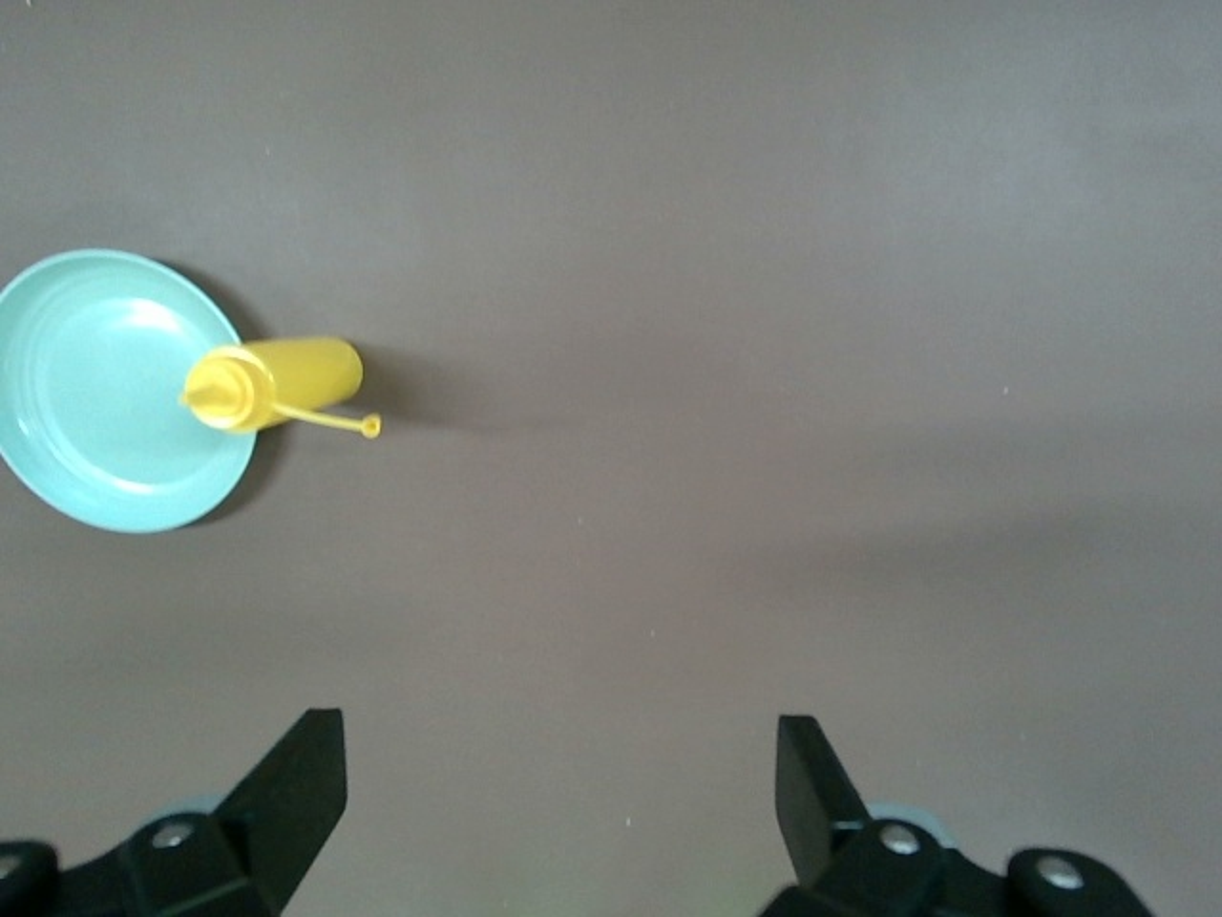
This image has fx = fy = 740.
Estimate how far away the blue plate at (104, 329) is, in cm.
52.9
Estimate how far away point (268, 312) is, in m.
0.527
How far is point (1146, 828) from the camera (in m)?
0.603
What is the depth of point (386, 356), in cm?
53.2
